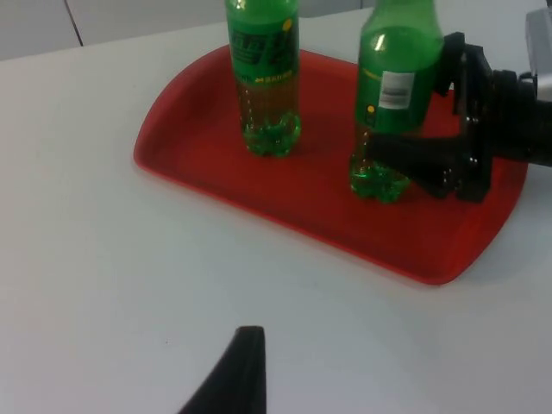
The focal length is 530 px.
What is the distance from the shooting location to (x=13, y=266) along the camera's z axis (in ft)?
1.574

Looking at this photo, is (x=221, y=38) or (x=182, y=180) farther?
(x=221, y=38)

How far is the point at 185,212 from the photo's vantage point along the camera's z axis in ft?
1.685

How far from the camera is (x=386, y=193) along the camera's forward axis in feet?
1.635

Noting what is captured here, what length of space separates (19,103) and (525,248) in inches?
22.56

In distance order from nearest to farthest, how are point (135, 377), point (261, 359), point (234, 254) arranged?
point (261, 359)
point (135, 377)
point (234, 254)

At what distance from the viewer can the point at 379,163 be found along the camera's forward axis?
18.70 inches

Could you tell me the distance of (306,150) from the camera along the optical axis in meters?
0.562

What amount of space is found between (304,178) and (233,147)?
0.296 feet

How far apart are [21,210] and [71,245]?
7.4cm

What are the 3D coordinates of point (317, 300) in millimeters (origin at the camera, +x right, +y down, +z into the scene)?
(32, 71, 447)

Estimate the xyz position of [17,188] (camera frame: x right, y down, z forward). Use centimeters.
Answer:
(-26.6, -2.9, 54.2)

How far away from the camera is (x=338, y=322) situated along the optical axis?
1.421 feet

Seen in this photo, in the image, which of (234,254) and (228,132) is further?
(228,132)

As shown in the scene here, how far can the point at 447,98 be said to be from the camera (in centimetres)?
60.1

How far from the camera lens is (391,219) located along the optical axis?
49.7cm

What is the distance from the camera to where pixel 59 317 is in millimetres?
445

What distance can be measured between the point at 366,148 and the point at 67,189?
0.306 meters

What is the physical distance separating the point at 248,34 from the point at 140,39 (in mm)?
326

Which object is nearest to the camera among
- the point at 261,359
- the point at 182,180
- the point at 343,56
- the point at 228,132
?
the point at 261,359

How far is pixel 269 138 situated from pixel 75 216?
0.669 ft

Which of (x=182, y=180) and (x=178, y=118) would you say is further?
(x=178, y=118)

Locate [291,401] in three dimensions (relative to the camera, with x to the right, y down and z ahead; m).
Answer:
(0.009, 0.137, 0.394)
